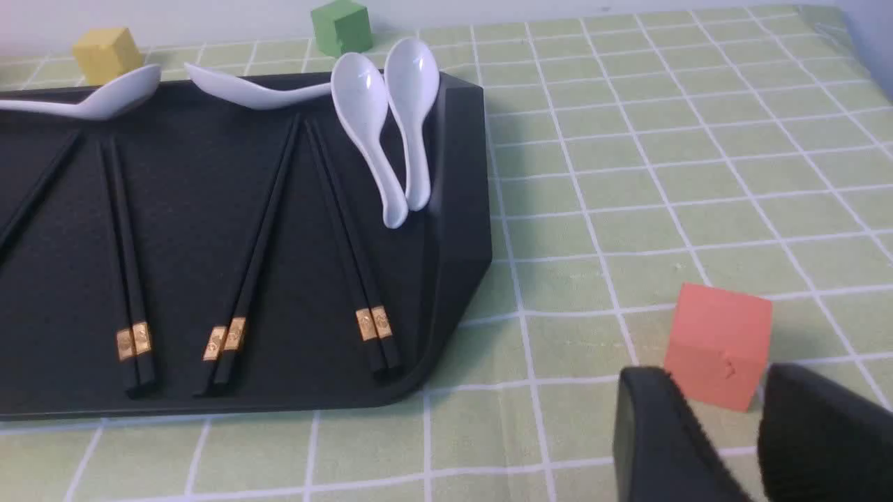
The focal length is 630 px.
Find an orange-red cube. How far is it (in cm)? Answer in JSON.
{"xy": [719, 341], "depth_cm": 26.6}
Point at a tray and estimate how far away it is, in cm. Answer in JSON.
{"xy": [461, 231], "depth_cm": 33.3}
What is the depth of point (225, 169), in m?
0.428
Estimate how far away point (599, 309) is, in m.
0.328
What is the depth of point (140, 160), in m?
0.447
